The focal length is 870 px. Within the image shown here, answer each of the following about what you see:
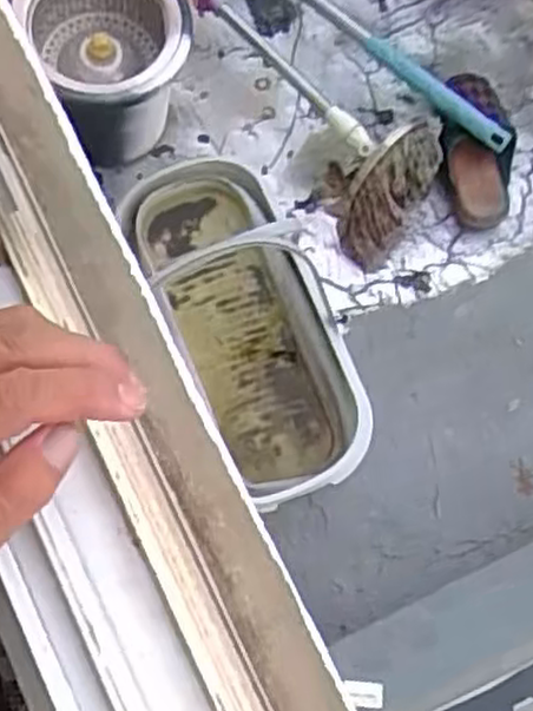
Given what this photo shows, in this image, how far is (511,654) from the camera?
43.64 inches

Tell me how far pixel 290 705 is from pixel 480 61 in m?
1.296

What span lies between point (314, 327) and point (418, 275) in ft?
0.743

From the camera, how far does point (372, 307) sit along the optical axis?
137.6 centimetres

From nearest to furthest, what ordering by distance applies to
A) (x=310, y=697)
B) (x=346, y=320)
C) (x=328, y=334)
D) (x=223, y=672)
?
(x=223, y=672) → (x=310, y=697) → (x=328, y=334) → (x=346, y=320)

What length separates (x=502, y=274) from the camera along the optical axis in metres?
1.404

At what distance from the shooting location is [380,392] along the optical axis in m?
1.321

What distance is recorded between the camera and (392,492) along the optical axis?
129.1 cm

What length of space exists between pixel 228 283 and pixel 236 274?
0.019 metres

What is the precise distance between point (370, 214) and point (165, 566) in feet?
3.285

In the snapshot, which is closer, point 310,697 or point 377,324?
point 310,697

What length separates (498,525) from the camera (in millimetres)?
1294

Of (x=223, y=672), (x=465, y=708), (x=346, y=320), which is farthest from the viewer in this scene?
(x=346, y=320)

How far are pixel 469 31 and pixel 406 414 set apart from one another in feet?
2.176

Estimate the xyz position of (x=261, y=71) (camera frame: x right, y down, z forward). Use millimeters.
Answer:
(-10, -455, 1440)

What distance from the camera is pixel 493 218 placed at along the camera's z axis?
1408 mm

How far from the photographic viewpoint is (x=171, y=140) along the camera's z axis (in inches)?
55.66

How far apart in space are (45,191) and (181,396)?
139 mm

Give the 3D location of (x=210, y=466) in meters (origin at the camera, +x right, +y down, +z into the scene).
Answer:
(-0.029, 0.057, 0.444)

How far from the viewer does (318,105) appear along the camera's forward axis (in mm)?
1393

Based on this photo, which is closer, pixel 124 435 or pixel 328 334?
pixel 124 435

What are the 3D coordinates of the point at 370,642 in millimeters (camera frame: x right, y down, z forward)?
(129, 355, 1068)
